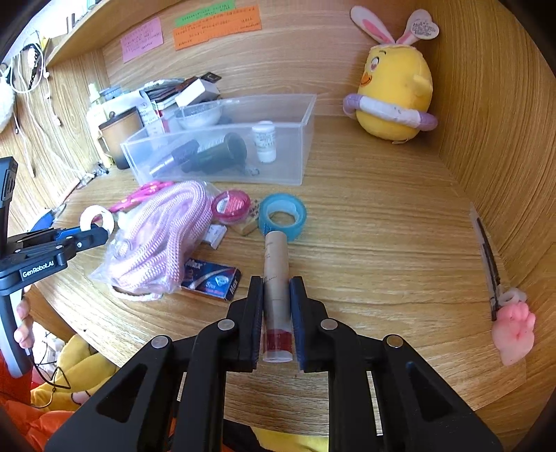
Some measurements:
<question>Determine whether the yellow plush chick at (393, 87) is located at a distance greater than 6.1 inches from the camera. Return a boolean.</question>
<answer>True</answer>
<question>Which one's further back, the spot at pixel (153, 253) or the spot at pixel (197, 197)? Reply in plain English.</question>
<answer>The spot at pixel (197, 197) is further.</answer>
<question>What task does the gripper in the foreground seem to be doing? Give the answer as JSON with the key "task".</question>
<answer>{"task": "picking up or holding a slim, pale stick-like item with a dark red end"}</answer>
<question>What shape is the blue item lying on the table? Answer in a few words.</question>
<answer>A round ring</answer>
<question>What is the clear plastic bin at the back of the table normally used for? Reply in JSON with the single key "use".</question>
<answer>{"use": "storing and holding items"}</answer>
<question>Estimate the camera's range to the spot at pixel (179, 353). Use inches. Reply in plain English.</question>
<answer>About 2.6 inches from the camera.</answer>
